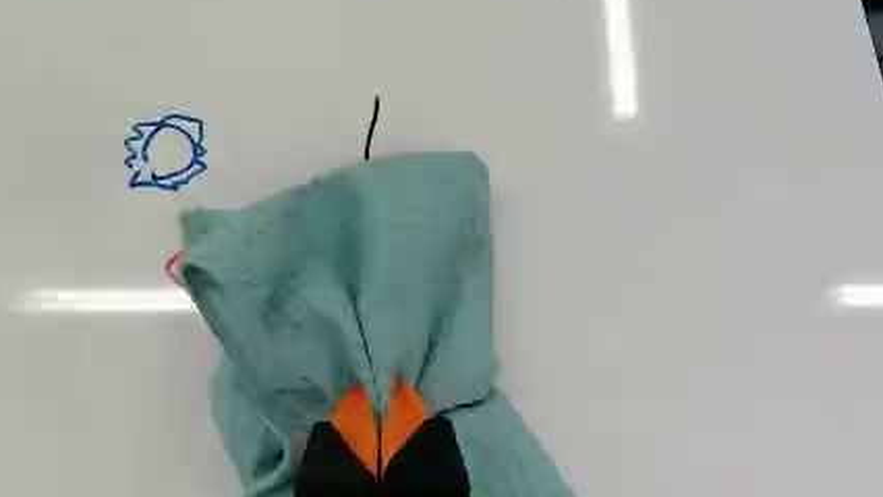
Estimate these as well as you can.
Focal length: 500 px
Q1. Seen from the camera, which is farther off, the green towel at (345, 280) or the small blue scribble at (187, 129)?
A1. The small blue scribble, I'd say.

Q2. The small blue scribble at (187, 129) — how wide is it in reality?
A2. 0.039 m or so.

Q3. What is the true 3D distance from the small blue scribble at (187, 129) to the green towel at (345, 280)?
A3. Approximately 0.125 m.

